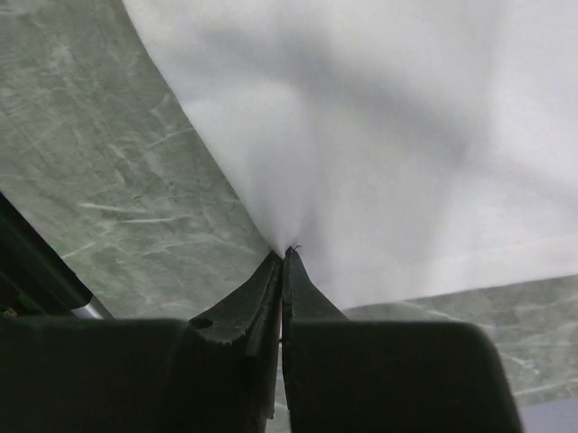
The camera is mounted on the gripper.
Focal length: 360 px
(1) Give me the range from the camera to the surface at (435,116).
Solution: 125 millimetres
(2) How far do you reckon the surface at (270,396) is from the surface at (260,100)?
Solution: 90 millimetres
(3) Depth estimate for the surface at (260,100), please.
Solution: 116 millimetres
(4) Relative to the camera, is the surface at (465,125) nearer than the surface at (477,255)?
Solution: Yes
(5) For the surface at (270,396) and the surface at (267,153), whose distance to the camera is larger?
Solution: The surface at (267,153)
(6) How far off is the surface at (406,154) from whoever took this picture?
Solution: 136 millimetres
